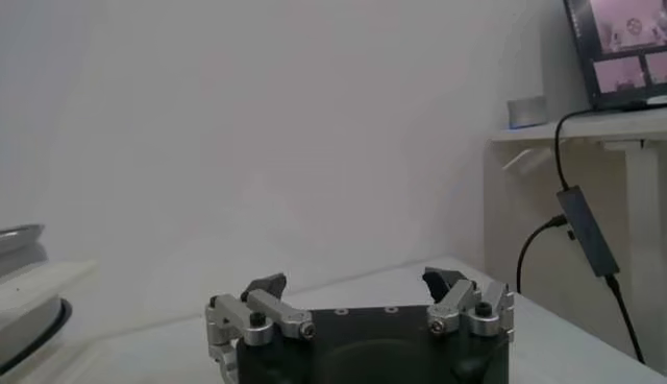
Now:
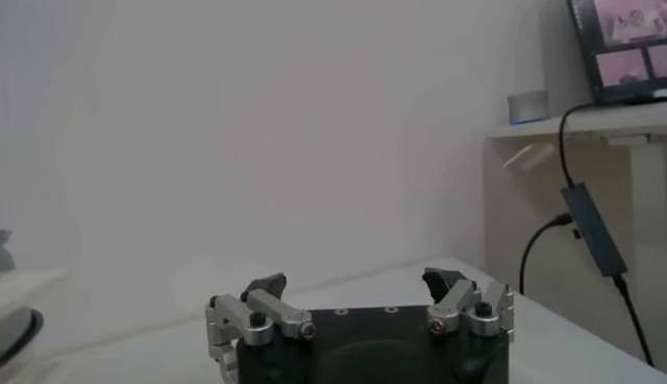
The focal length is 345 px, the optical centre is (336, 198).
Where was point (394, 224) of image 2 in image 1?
[395, 224]
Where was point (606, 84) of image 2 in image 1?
[603, 90]
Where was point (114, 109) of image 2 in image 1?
[127, 110]
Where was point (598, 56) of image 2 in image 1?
[596, 64]
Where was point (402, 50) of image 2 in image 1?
[405, 55]
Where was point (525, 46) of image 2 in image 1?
[525, 52]
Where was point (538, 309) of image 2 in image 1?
[532, 307]
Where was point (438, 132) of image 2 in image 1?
[439, 135]
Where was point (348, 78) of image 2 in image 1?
[353, 82]
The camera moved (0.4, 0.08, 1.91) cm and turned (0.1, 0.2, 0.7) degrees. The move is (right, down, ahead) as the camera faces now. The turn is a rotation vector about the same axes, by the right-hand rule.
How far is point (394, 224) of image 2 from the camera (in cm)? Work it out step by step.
In image 1: (395, 224)
Lens distortion: small
With the camera's turn undone = (395, 224) rotated by (-0.1, -0.2, -0.7) degrees = (394, 224)
Parallax in x = 394 - 394 = 0 px, too small to triangulate
Depth by eye ≈ 62.7 cm
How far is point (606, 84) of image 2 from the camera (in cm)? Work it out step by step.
In image 1: (603, 90)
Lens distortion: small
With the camera's turn undone = (603, 90) rotated by (-0.1, -0.2, -0.7) degrees = (600, 88)
Parallax in x = 600 - 606 = -6 px, too small to triangulate
Depth by eye ≈ 57.5 cm
